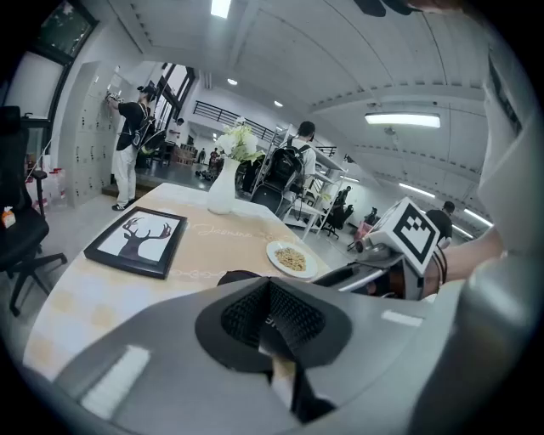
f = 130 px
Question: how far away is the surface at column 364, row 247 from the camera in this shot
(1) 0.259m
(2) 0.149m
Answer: (2) 0.149m

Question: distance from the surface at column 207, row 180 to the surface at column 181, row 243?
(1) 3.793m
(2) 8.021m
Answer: (1) 3.793m

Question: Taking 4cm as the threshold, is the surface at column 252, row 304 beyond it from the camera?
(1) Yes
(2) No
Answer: (1) Yes

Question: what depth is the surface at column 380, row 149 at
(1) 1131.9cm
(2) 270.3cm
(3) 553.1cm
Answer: (2) 270.3cm

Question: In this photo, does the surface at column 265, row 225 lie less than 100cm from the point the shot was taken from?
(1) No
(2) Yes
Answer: (2) Yes

